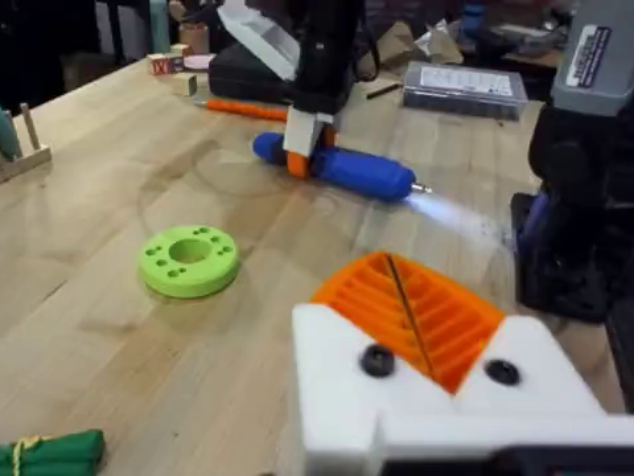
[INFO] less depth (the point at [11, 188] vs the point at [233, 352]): the point at [233, 352]
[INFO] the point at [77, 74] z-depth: 223.1 centimetres
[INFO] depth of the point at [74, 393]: 31.9 centimetres
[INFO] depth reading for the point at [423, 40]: 181.8 centimetres
